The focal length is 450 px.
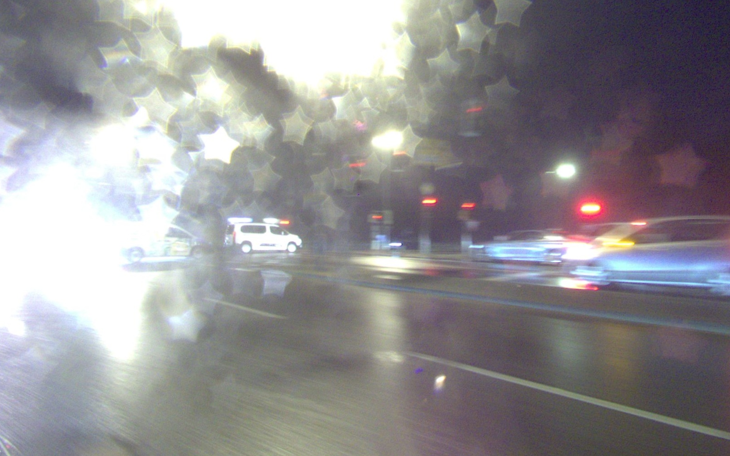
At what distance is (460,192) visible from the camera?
2786 cm

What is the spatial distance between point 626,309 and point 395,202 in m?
21.3

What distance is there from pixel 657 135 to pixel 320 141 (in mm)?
34254

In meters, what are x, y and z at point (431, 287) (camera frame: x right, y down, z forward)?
(1.42, 1.24, 9.73)

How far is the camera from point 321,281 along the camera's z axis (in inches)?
488

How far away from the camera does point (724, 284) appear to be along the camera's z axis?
327 inches

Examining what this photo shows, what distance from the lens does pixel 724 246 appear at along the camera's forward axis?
8.36 metres

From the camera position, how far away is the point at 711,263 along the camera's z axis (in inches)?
334

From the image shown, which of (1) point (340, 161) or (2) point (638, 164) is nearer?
(1) point (340, 161)

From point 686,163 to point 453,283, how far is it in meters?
35.9

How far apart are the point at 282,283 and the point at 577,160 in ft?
92.5

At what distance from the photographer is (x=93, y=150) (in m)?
2.68

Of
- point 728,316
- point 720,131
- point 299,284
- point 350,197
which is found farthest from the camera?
point 720,131

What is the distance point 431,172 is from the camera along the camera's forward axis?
27.6 m

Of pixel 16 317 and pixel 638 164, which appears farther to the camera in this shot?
pixel 638 164

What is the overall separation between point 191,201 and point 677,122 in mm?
48039

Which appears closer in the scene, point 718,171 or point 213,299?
point 213,299

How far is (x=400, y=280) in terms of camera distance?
10.9 m

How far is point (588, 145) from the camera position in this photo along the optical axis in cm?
3445

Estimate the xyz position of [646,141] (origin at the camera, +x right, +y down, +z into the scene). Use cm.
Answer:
(2444, -730, 3925)

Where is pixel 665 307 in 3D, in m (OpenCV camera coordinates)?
(4.49, 1.16, 6.77)

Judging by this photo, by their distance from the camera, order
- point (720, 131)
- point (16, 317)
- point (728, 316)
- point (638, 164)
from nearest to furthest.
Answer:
point (728, 316), point (16, 317), point (720, 131), point (638, 164)

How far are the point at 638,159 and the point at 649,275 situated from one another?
27774mm
